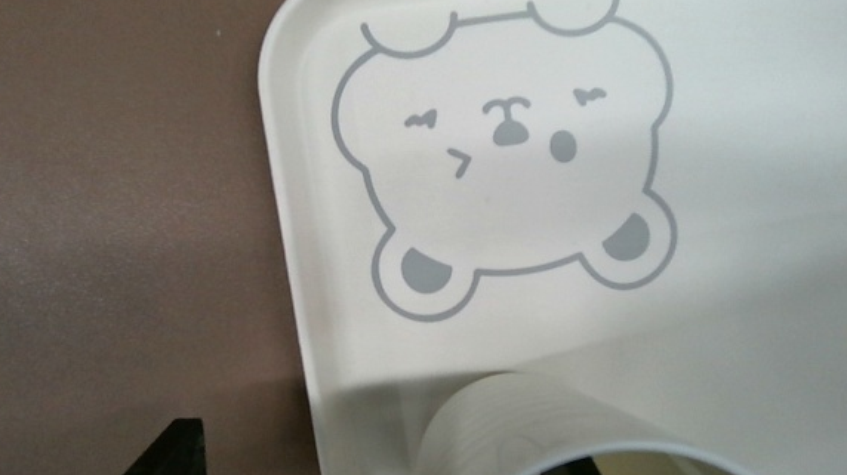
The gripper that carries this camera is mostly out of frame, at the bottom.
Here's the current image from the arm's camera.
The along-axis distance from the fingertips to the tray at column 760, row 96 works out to 2 cm.
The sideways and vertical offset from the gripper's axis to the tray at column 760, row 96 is 12 cm to the right and 10 cm up.
